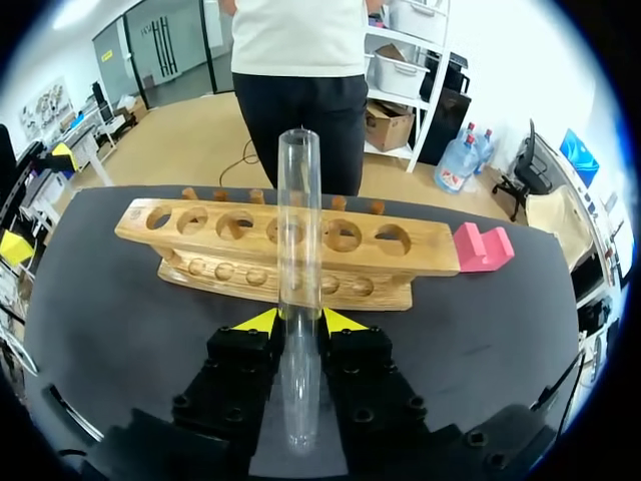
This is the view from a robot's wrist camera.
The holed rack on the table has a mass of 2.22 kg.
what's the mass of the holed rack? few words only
2.22 kg
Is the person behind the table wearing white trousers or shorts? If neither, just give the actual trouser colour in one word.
Black
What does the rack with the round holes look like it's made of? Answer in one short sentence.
It looks like it's made of wood.
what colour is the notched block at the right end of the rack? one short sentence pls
The notched block is pink.
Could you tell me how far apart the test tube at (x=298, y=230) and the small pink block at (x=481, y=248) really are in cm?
About 19.5 cm apart.
